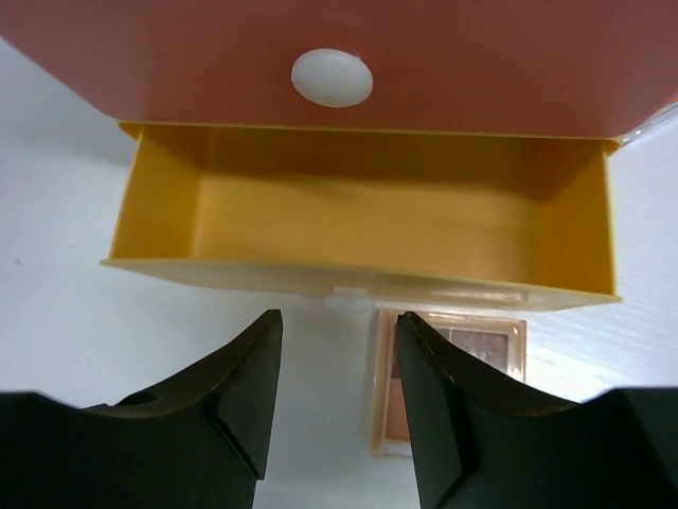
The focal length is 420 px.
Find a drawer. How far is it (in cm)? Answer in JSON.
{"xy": [495, 222], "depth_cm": 20.9}
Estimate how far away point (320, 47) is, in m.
0.098
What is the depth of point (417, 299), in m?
0.190
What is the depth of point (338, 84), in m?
0.101
